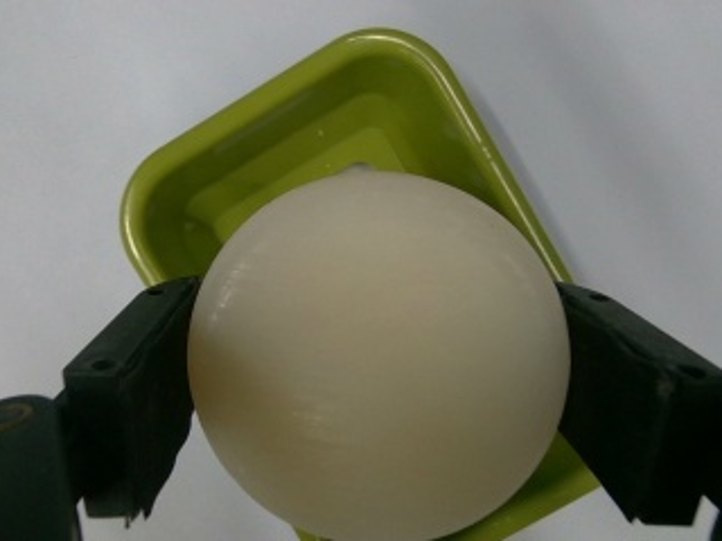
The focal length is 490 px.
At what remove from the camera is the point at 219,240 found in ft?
0.47

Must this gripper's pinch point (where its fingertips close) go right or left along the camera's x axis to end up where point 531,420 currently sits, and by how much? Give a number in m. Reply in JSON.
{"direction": "right", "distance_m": 0.027}

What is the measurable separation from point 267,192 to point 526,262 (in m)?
0.09

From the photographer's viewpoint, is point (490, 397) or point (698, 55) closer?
point (490, 397)

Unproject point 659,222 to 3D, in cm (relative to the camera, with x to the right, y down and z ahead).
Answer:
(9.1, -1.5, 15.7)

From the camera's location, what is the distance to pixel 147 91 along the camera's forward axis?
0.485 ft

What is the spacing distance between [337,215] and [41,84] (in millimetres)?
131

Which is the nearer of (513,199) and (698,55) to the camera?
(513,199)

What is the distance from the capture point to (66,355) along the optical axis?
15.2cm

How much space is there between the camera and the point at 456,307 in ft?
0.24

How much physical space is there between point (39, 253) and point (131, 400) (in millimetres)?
116

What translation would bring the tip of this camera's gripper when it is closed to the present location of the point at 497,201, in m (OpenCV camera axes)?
(0.034, -0.023, 0.010)

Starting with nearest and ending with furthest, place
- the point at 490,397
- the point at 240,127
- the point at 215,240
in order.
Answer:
the point at 490,397
the point at 240,127
the point at 215,240

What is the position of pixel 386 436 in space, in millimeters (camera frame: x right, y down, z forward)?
(4, 25, 75)

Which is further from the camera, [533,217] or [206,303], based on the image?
[533,217]

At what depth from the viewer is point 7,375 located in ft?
0.50

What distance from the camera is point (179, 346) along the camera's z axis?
79mm

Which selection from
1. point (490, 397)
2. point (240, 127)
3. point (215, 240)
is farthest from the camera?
point (215, 240)

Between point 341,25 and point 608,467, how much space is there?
0.13 metres

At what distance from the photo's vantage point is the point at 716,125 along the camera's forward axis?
15.5cm

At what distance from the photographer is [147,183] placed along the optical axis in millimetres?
115

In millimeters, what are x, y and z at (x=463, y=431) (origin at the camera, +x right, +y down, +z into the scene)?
(15, 24, 76)

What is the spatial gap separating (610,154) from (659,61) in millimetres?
30

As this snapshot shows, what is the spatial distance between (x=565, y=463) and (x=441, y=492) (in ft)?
0.22

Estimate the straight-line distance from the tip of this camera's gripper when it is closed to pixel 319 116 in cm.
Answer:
5.4

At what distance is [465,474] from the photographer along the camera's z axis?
0.08 meters

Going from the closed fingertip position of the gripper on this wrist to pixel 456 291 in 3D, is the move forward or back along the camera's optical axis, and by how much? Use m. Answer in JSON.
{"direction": "back", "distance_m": 0.039}
